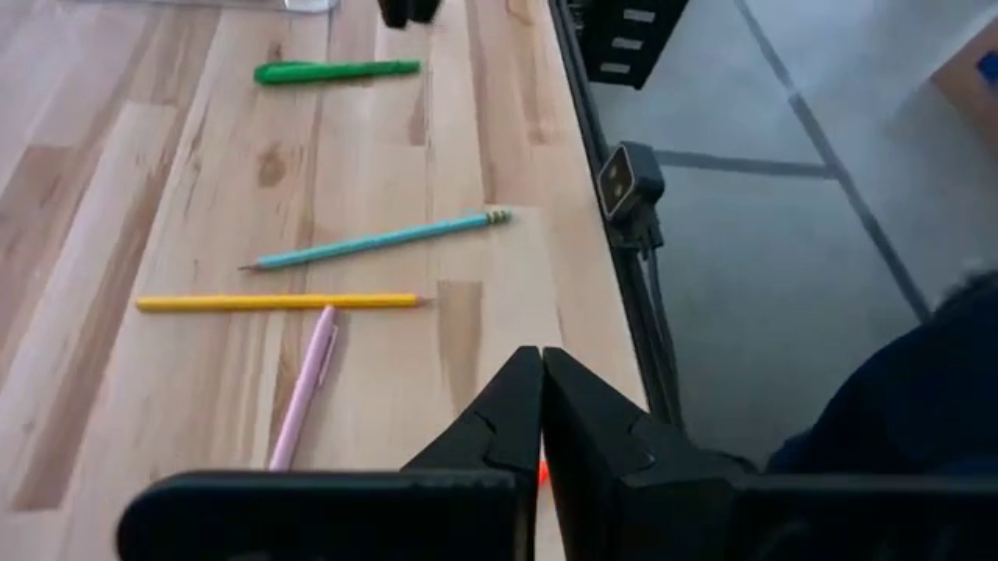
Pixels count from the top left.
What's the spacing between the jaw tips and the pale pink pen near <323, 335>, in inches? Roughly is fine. The straight-line distance between the gripper tips and the pale pink pen near <323, 335> is 9 inches.
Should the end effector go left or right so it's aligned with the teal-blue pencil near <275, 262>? In the photo, the teal-blue pencil near <275, 262> is found to the left of the gripper.
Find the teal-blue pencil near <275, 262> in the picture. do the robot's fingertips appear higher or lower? In the picture, the robot's fingertips appear lower than the teal-blue pencil near <275, 262>.
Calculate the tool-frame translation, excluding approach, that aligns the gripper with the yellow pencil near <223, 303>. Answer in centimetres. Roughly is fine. In gripper coordinates, pointing the fingers straight at the yellow pencil near <223, 303> calls for a shift of 18 centimetres left and 6 centimetres down.
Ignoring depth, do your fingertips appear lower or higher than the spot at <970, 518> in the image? The fingertips are higher in the image.
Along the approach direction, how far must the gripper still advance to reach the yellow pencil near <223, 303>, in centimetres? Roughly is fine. Projected onto the approach axis, the distance from the fingertips to the yellow pencil near <223, 303> comes to 18 centimetres.
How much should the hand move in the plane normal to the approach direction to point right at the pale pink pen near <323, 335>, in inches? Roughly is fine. The alignment correction needed for the pale pink pen near <323, 335> in the gripper's frame is 5 inches left and 3 inches down.
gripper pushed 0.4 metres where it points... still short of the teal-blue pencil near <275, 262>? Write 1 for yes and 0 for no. 0
